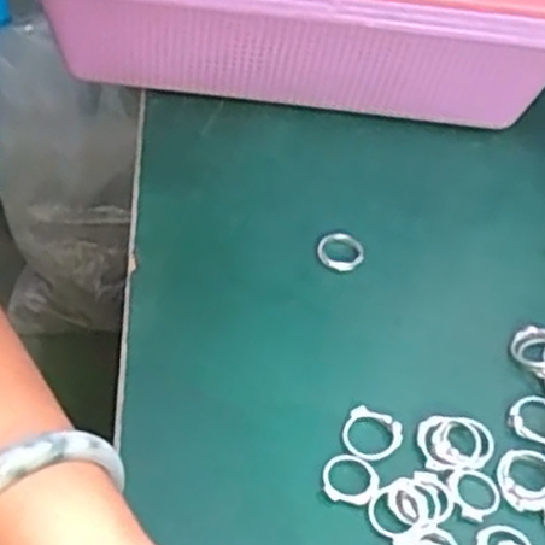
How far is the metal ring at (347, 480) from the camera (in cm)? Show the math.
Edges: (321, 480), (380, 480)
Physical size ≈ 2.2 cm
Apparent size = 380 - 321 = 59 px
Focal length ≈ 900 px
Depth = focal length * physical size / apparent size = 900 * 2.2 / 59 = 33.6 cm
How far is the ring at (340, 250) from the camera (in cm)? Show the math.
Edges: (315, 252), (364, 252)
Physical size ≈ 2.3 cm
Apparent size = 364 - 315 = 49 px
Depth = focal length * physical size / apparent size = 900 * 2.3 / 49 = 42.2 cm
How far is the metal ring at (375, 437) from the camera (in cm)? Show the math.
Edges: (343, 424), (400, 446)
Physical size ≈ 2.4 cm
Apparent size = sqrt((400 - 343)^2 + (446 - 424)^2) = 61 px
Depth = focal length * physical size / apparent size = 900 * 2.4 / 61 = 35.4 cm
